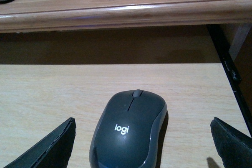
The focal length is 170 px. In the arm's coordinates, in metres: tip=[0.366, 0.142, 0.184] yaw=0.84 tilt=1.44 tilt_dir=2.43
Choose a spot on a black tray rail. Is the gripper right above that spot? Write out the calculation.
Black tray rail: pixel (232, 76)
Spot straight below the gripper: (144, 150)
Offset right in the picture ≈ 0.109 m
Offset up in the picture ≈ 0.094 m
Picture right, in the arm's axes = (cos(yaw), sin(yaw)) = (cos(0.84), sin(0.84)) = (0.667, 0.745)
Picture up, in the arm's axes = (-sin(yaw), cos(yaw)) = (-0.745, 0.667)
Move = offset right * picture right + offset up * picture up = 0.109 * (0.667, 0.745) + 0.094 * (-0.745, 0.667) = (0.003, 0.144) m
New position = tip + move = (0.366, 0.142) + (0.003, 0.144) = (0.369, 0.286) m
Length of the move = sqrt(0.003^2 + 0.144^2) = 0.144 m
Lined up (within 0.02 m)? 0.144 >= 0.02, so no
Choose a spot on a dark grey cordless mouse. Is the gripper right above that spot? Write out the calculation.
Dark grey cordless mouse: pixel (129, 135)
Spot straight below the gripper: (144, 150)
Offset right in the picture ≈ -0.010 m
Offset up in the picture ≈ 0.010 m
Picture right, in the arm's axes = (cos(yaw), sin(yaw)) = (cos(0.84), sin(0.84)) = (0.667, 0.745)
Picture up, in the arm's axes = (-sin(yaw), cos(yaw)) = (-0.745, 0.667)
Move = offset right * picture right + offset up * picture up = -0.010 * (0.667, 0.745) + 0.010 * (-0.745, 0.667) = (-0.014, -0.001) m
New position = tip + move = (0.366, 0.142) + (-0.014, -0.001) = (0.352, 0.141) m
Length of the move = sqrt((-0.014)^2 + (-0.001)^2) = 0.014 m
Lined up (within 0.02 m)? 0.014 < 0.02, so yes
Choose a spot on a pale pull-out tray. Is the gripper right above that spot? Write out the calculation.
Pale pull-out tray: pixel (44, 93)
Spot straight below the gripper: (144, 150)
Offset right in the picture ≈ -0.125 m
Offset up in the picture ≈ 0.101 m
Picture right, in the arm's axes = (cos(yaw), sin(yaw)) = (cos(0.84), sin(0.84)) = (0.667, 0.745)
Picture up, in the arm's axes = (-sin(yaw), cos(yaw)) = (-0.745, 0.667)
Move = offset right * picture right + offset up * picture up = -0.125 * (0.667, 0.745) + 0.101 * (-0.745, 0.667) = (-0.159, -0.026) m
New position = tip + move = (0.366, 0.142) + (-0.159, -0.026) = (0.207, 0.116) m
Length of the move = sqrt((-0.159)^2 + (-0.026)^2) = 0.161 m
Lined up (within 0.02 m)? 0.161 >= 0.02, so no
